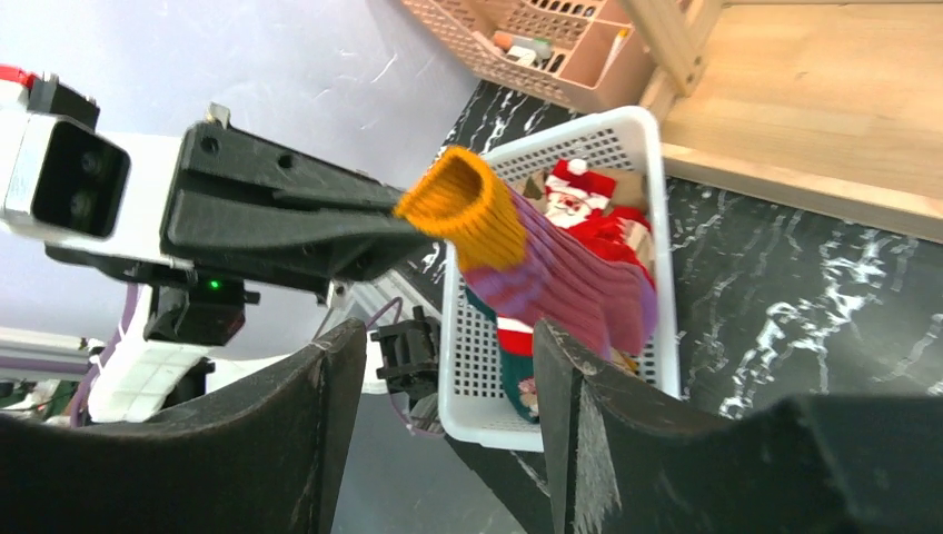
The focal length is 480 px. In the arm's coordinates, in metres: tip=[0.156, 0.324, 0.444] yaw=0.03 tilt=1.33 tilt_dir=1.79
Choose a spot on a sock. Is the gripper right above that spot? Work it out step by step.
Sock: pixel (535, 275)
Spot straight below the gripper: (732, 421)
Offset right in the image ≈ -0.013 m
Offset up in the image ≈ 0.045 m
Image right, in the arm's axes = (cos(yaw), sin(yaw)) = (cos(0.03), sin(0.03)) = (1.000, 0.030)
Image up, in the arm's axes = (-sin(yaw), cos(yaw)) = (-0.030, 1.000)
Move = offset right · image right + offset up · image up = -0.013 · (1.000, 0.030) + 0.045 · (-0.030, 1.000) = (-0.014, 0.045) m
New position = tip + move = (0.156, 0.324) + (-0.014, 0.045) = (0.142, 0.369) m
Length of the move = √((-0.014)² + 0.045²) = 0.047 m
Lined up (within 0.02 m)? 0.047 ≥ 0.02, so no
